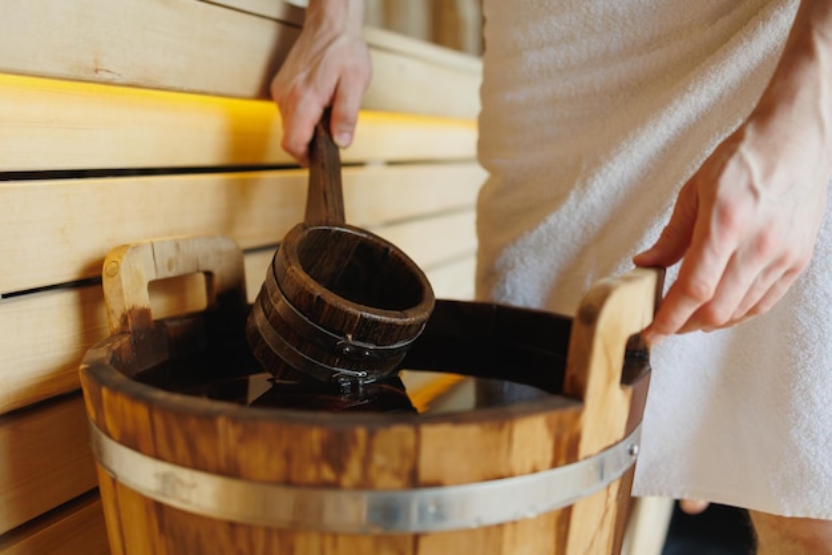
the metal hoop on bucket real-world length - 30.6 cm.
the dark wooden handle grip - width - 2.5 cm.
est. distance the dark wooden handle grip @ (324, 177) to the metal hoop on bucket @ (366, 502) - 38.2 cm.
